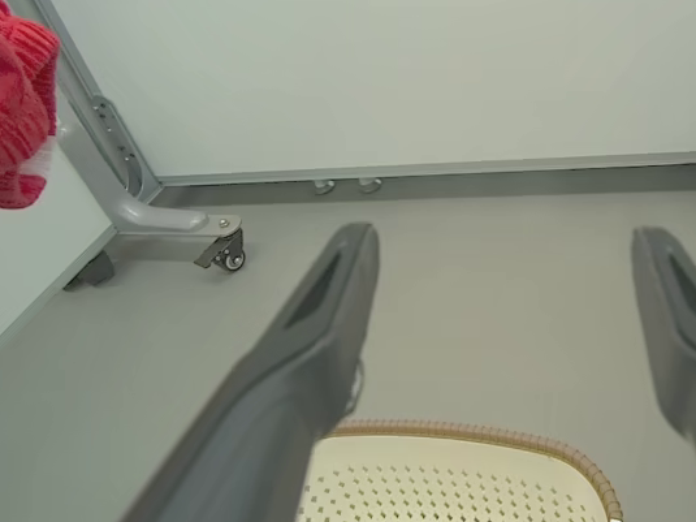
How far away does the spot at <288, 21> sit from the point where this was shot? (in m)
0.869

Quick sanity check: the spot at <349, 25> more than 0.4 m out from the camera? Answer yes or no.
yes

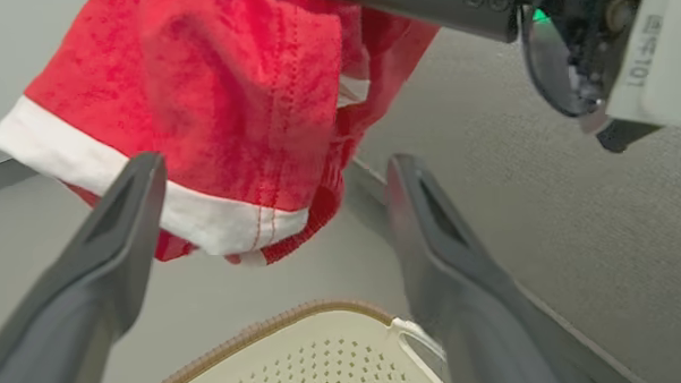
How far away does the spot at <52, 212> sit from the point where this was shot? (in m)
0.750

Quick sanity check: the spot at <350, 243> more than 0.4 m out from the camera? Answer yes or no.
yes

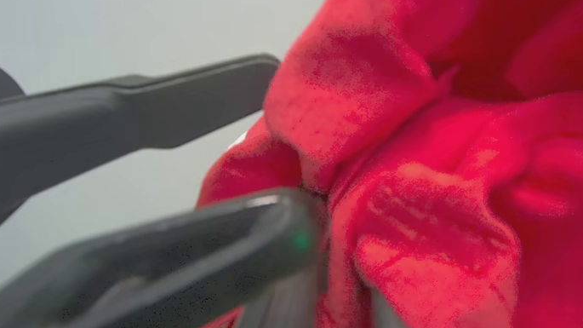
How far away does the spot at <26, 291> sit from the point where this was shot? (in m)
0.064

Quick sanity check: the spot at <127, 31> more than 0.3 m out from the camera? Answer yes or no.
yes

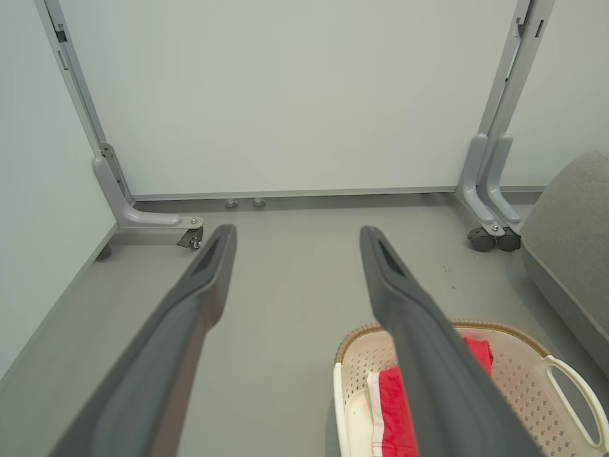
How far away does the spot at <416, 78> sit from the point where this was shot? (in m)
0.711

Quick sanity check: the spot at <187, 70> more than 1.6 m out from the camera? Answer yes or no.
no

